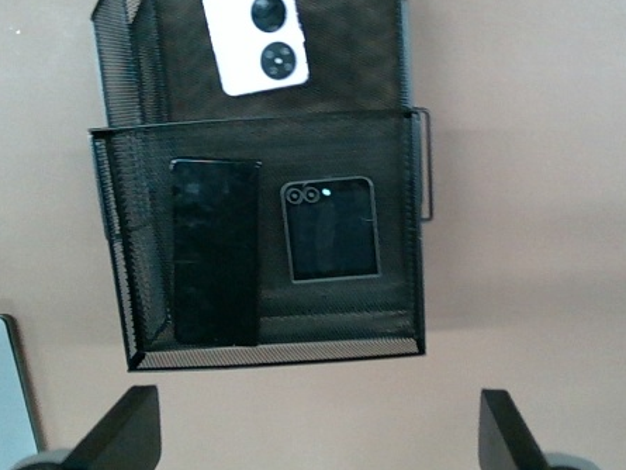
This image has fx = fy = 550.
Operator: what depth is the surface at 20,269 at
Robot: 62.0 centimeters
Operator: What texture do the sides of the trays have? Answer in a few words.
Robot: A fine wire mesh
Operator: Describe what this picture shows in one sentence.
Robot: A robot gripper is over a pale surface with dark mesh trays holding phones, and part of another light-coloured device shows at the left edge.
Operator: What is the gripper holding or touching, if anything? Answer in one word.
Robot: Nothing
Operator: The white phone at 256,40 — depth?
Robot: 45.9 centimeters
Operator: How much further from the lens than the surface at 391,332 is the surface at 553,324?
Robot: 11.0 centimeters
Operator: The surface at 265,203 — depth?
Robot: 44.9 centimeters
